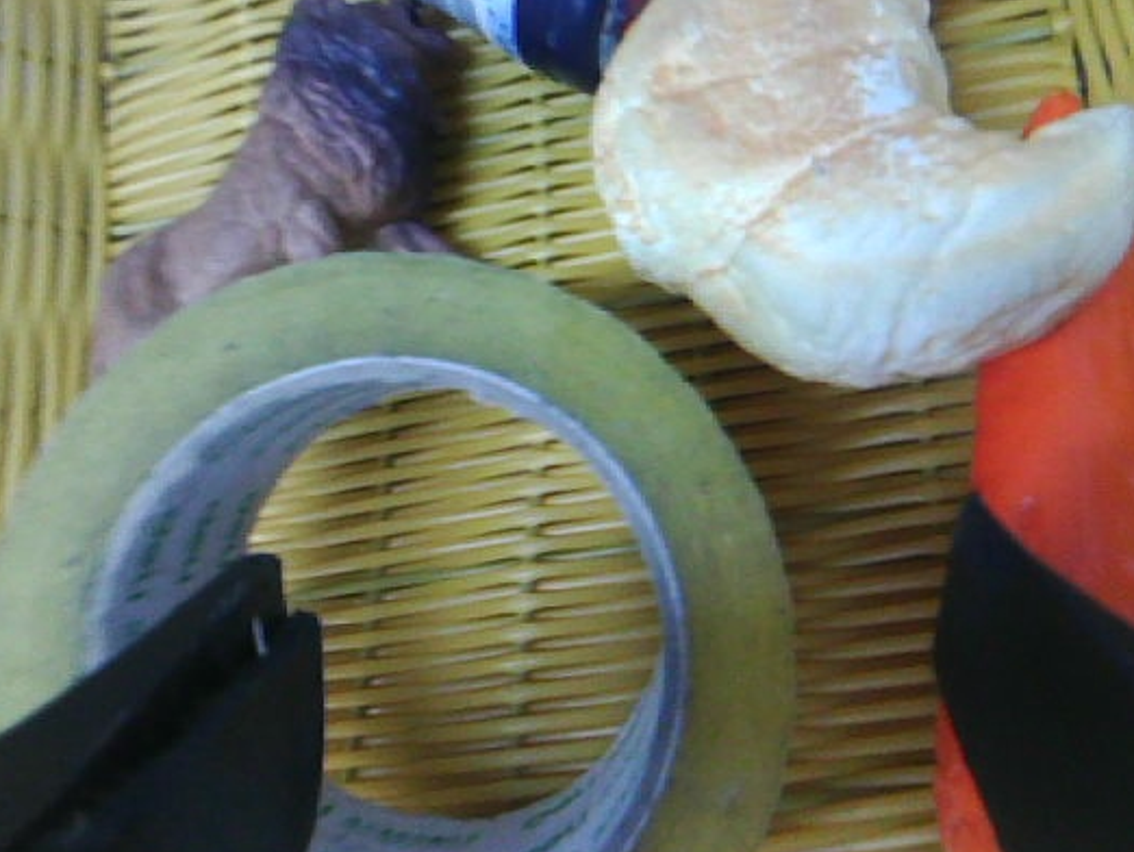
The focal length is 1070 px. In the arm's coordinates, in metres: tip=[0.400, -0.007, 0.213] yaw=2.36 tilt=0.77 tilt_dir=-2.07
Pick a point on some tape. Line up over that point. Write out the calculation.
Tape: at (379, 577)
Going straight down, the gripper lands at: (685, 648)
Error right in the image ≈ -0.073 m
Error up in the image ≈ 0.021 m
Image right, in the arm's axes = (cos(yaw), sin(yaw)) = (cos(2.36), sin(2.36)) = (-0.710, 0.704)
Image up, in the arm's axes = (-sin(yaw), cos(yaw)) = (-0.704, -0.710)
Move = error right × image right + error up × image up = -0.073 × (-0.710, 0.704) + 0.021 × (-0.704, -0.710) = (0.037, -0.066) m
New position = tip + move = (0.400, -0.007) + (0.037, -0.066) = (0.437, -0.073) m
Distance to move = √(0.037² + (-0.066)²) = 0.076 m
Lined up before moving (within 0.02 m)? 0.076 ≥ 0.02, so no
